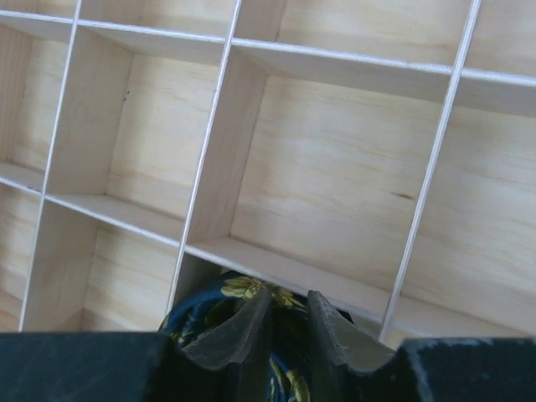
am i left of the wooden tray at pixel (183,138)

No

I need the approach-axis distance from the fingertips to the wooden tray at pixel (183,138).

Approximately 131 millimeters.

